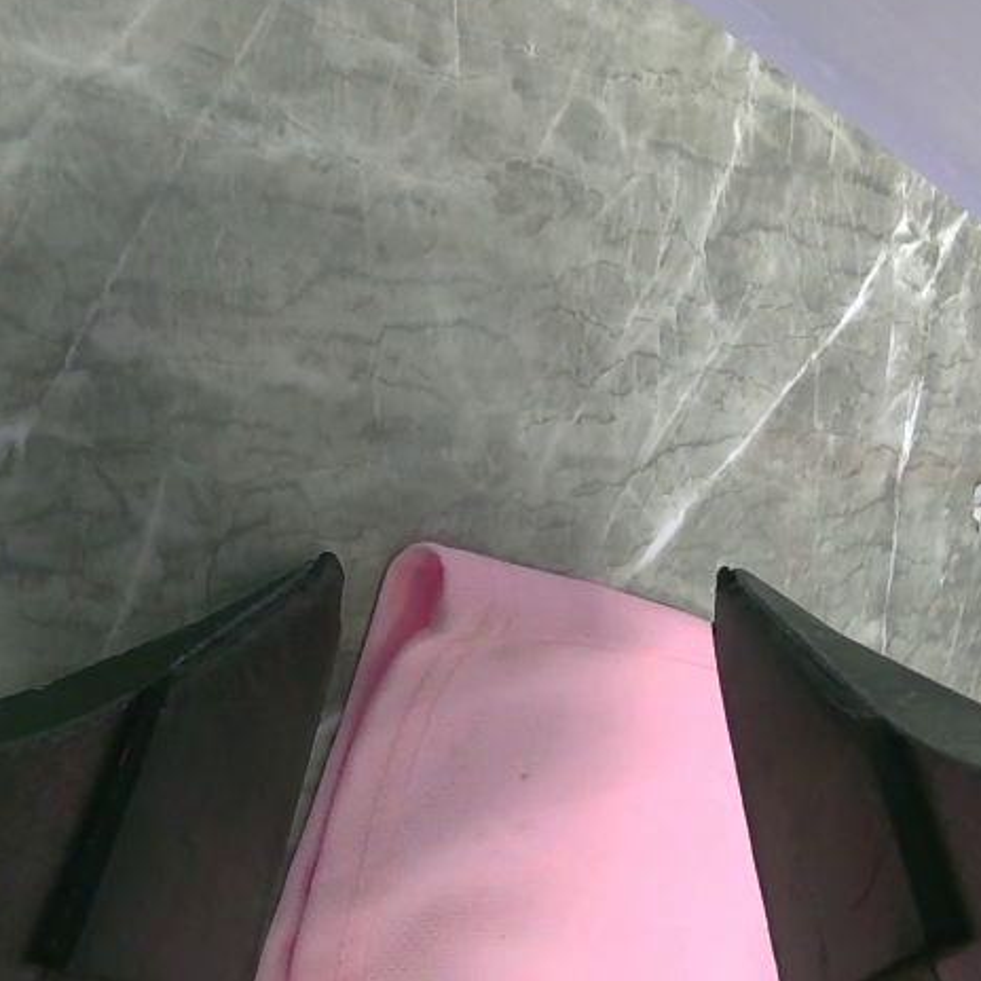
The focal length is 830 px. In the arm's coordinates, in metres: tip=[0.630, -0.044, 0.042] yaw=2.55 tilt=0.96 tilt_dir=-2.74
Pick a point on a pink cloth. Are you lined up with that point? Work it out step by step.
Pink cloth: at (529, 815)
Spot straight below the gripper: (452, 558)
Gap right in the picture: about 0.022 m
Gap up in the picture: about -0.063 m
Picture right, in the arm's axes = (cos(yaw), sin(yaw)) = (cos(2.55), sin(2.55)) = (-0.830, 0.558)
Picture up, in the arm's axes = (-sin(yaw), cos(yaw)) = (-0.558, -0.830)
Move = gap right * picture right + gap up * picture up = 0.022 * (-0.830, 0.558) + (-0.063) * (-0.558, -0.830) = (0.017, 0.065) m
New position = tip + move = (0.630, -0.044) + (0.017, 0.065) = (0.647, 0.021) m
Distance to move = sqrt(0.017^2 + 0.065^2) = 0.067 m
Lined up (within 0.02 m)? 0.067 >= 0.02, so no
